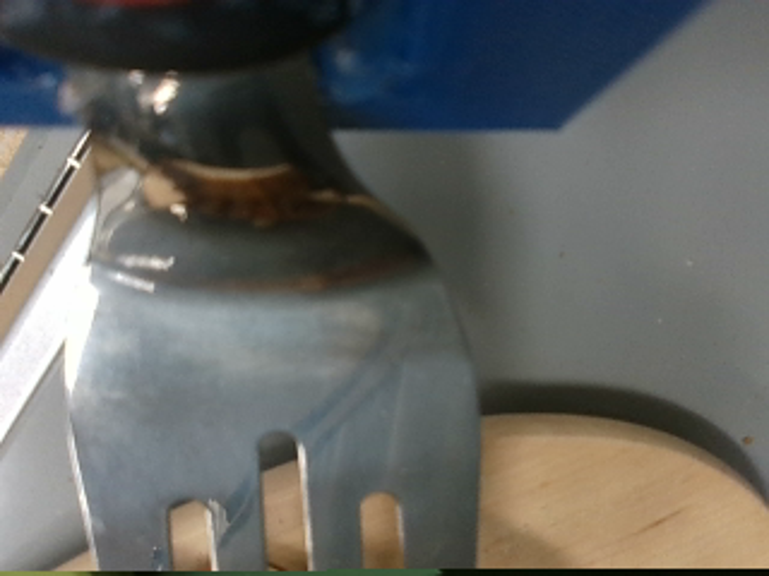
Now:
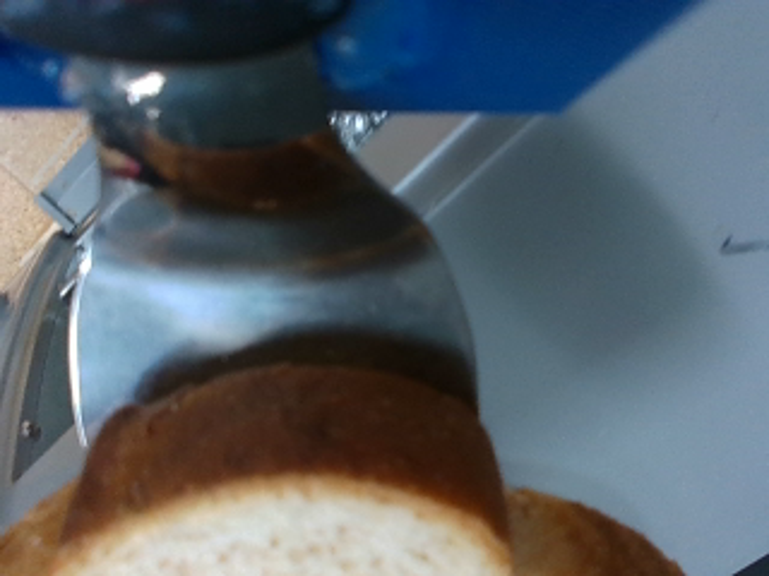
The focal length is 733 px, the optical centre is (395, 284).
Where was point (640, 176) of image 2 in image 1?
out of view
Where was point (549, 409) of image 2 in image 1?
[590, 244]
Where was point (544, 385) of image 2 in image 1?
[574, 203]
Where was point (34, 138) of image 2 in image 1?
out of view
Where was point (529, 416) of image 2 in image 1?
[564, 262]
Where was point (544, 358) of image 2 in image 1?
[563, 155]
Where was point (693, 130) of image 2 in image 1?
out of view
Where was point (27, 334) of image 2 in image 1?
out of view
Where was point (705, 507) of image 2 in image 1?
out of view
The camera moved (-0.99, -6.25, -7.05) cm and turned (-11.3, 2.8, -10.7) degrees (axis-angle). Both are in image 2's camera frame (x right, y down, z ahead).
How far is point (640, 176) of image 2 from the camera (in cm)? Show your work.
In image 1: out of view, so can't triangulate
Depth by eye ~ 17.1 cm
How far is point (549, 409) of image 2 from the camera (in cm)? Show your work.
In image 1: (590, 244)
Lens distortion: small
Corrected for the turn = (590, 244) rotated by (11.3, -2.8, 10.7) degrees = (574, 132)
Disparity in y = 132 - 409 = -277 px
Pixels from centre = 132 - 284 = -152 px
Depth = (focal length * move down - pixels from centre * move ahead) / disparity = (733 * (-6.25) - (-152) * (-7.05)) / (-277) = (-4581.25 - 1071.6) / (-277) = -5652.85 / (-277) = 20.4 cm
